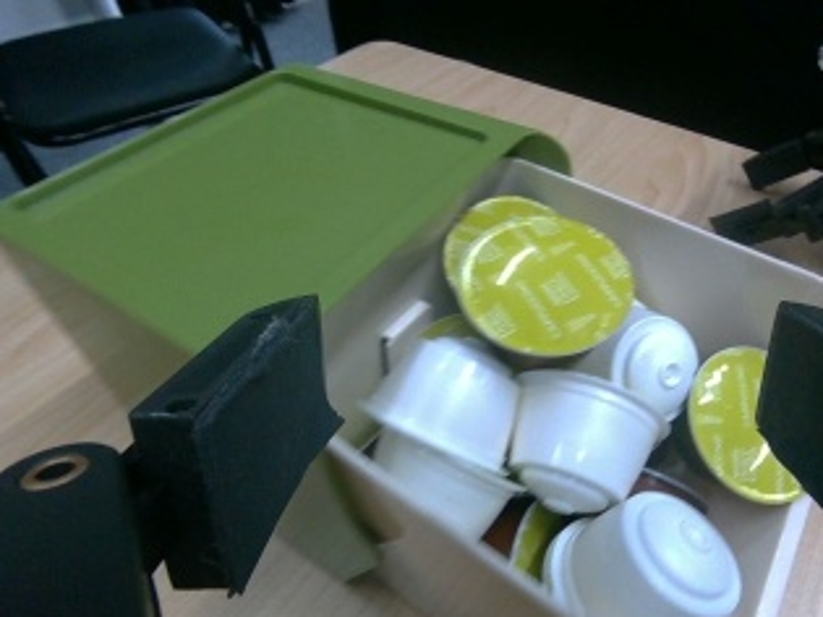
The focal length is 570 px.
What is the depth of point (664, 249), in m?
0.207
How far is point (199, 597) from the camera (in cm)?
21.7
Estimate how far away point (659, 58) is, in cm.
90.0
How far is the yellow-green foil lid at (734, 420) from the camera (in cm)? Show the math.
Physical size ≈ 4.9 cm
Edge pixels: (717, 354), (756, 500)
Apparent size = √((756 − 717)² + (500 − 354)²) = 151 px
Distance from the camera = focal length × physical size ÷ apparent size = 570 × 4.9 ÷ 151 = 18.5 cm
